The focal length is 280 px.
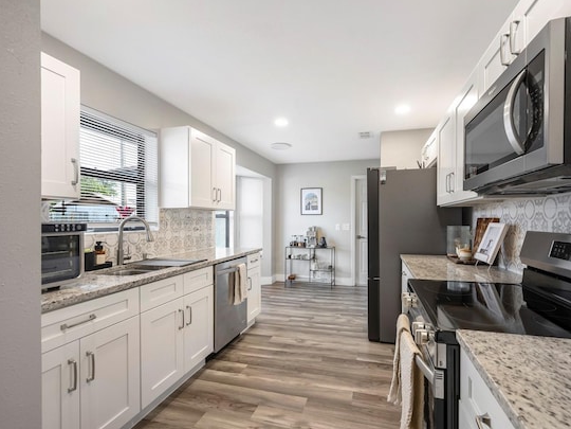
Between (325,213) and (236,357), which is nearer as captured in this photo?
(236,357)

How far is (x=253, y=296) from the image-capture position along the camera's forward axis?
3.31 metres

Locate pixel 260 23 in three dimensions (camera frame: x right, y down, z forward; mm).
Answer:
(-142, -1123, 1687)

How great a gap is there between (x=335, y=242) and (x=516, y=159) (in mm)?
4641

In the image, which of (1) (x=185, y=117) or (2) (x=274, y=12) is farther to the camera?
(1) (x=185, y=117)

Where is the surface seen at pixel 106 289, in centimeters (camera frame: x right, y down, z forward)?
(-91, 39, 152)

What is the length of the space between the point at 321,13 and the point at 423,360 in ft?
5.76

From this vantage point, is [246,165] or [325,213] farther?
[325,213]

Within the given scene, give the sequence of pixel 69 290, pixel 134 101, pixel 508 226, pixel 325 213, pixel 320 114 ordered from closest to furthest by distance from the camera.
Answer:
1. pixel 69 290
2. pixel 508 226
3. pixel 134 101
4. pixel 320 114
5. pixel 325 213

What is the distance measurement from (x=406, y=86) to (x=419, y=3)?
980 mm

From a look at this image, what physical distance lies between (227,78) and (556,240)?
2367 mm

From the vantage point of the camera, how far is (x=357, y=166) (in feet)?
17.6

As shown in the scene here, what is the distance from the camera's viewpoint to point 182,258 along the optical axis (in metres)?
2.68

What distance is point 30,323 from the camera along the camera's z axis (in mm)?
701

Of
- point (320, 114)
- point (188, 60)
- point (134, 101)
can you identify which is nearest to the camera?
point (188, 60)

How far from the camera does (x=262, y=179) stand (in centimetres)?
568

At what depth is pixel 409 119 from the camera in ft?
10.5

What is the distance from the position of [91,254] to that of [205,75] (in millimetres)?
1586

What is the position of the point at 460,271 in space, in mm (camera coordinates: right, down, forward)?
(1170, 381, 1832)

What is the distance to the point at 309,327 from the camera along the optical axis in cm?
330

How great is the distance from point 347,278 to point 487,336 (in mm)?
4723

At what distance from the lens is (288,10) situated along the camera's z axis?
1570 mm

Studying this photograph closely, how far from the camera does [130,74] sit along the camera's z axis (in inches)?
93.7
